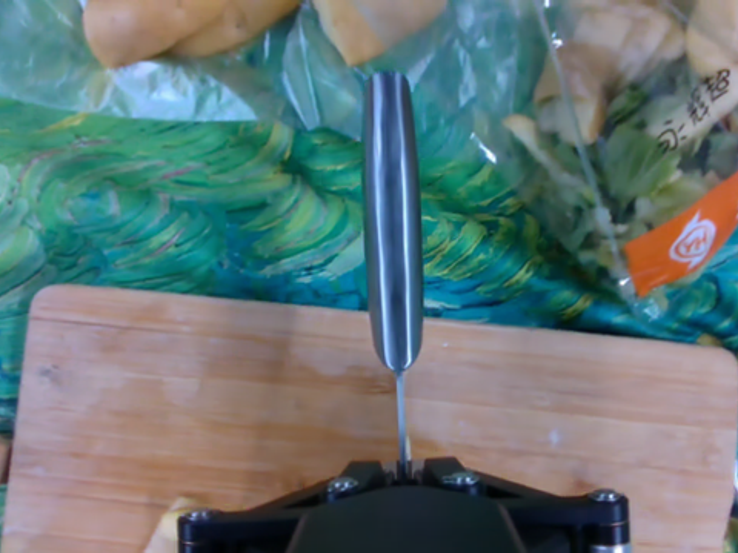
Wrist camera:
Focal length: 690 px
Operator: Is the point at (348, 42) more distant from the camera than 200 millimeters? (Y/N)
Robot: Y
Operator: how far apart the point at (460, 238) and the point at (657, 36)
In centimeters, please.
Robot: 12.3 centimeters
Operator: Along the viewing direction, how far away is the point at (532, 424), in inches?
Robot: 12.4 inches
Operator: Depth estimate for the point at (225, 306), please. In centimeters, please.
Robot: 33.2 centimeters
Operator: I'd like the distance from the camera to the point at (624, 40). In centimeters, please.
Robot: 30.4 centimeters
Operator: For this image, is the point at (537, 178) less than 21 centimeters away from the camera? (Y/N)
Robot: N
